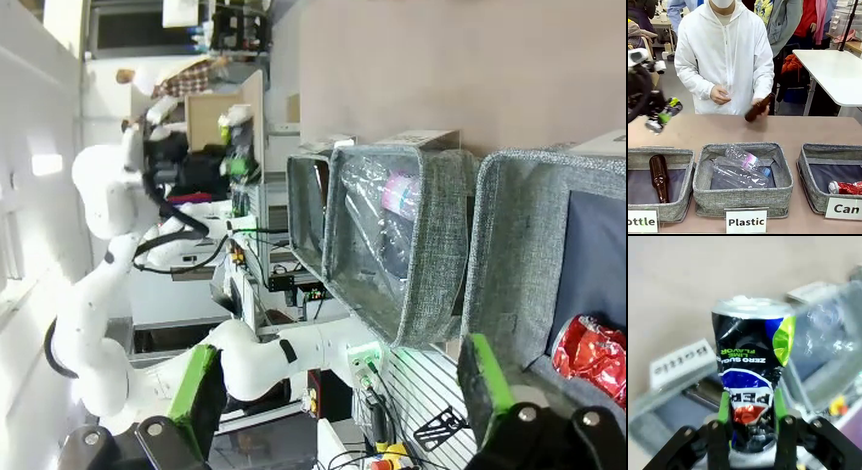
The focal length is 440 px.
the red can at (620, 369)/the spot at (100, 53) closer to camera	red can at (620, 369)
depth order the spot at (358, 1) vs the Can basket at (510, 236) - farther	spot at (358, 1)
closest between the spot at (174, 318) and the spot at (255, 289)	spot at (255, 289)
estimated 3D distance, the spot at (255, 289) to the red can at (620, 369) (cm)	223.5
measured depth of the spot at (402, 367) (cm)	94.5
estimated depth of the spot at (555, 462) (cm)	9.3
